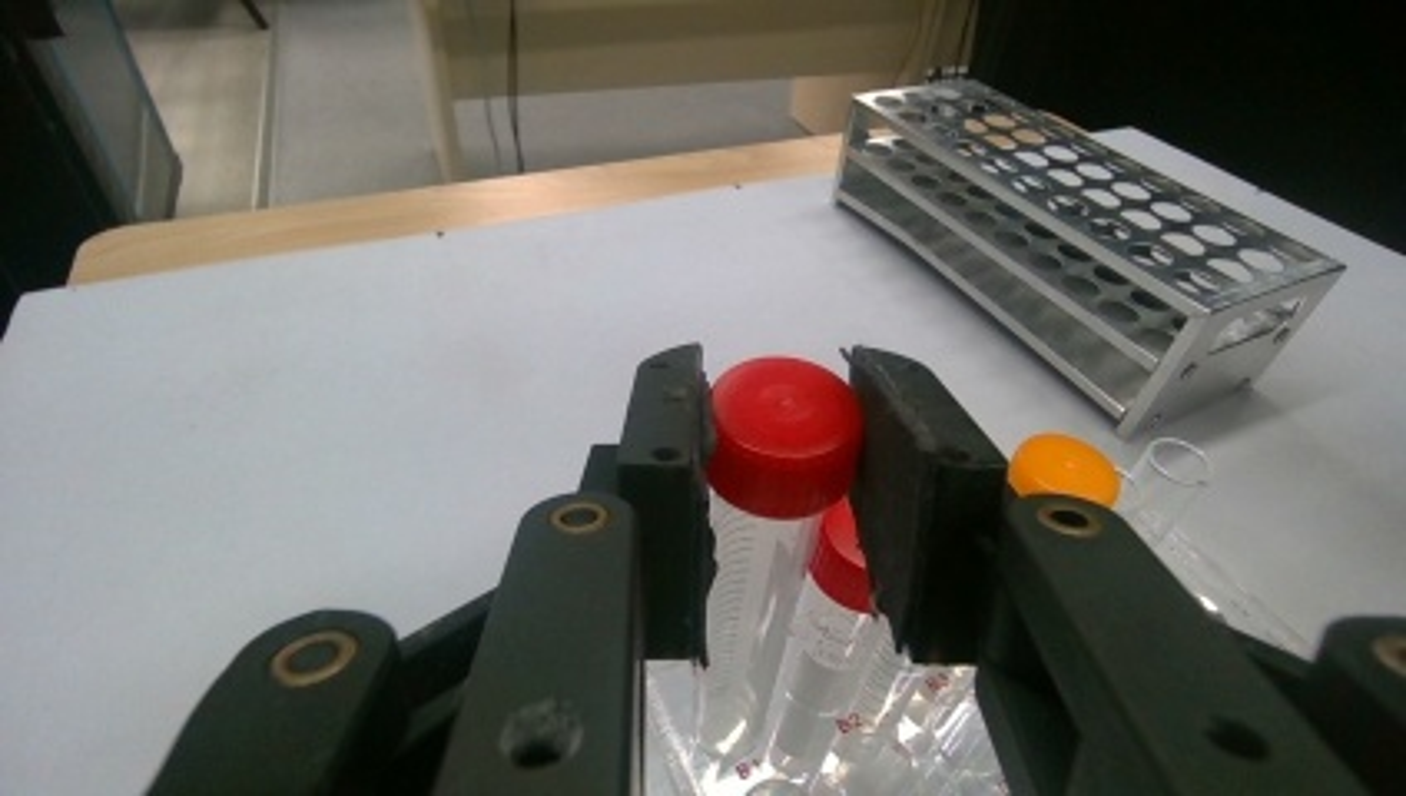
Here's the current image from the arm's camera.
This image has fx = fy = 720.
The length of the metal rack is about 10.0 inches.
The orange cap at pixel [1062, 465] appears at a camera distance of 5.7 inches.
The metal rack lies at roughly 11.8 inches from the camera.
